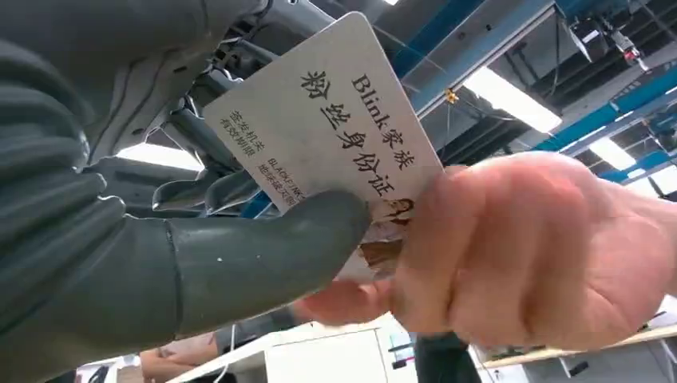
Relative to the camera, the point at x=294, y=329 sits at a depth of 17.6 inches.
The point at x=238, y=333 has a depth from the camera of 19.8 inches.
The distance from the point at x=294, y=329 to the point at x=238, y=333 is 4.4 inches.
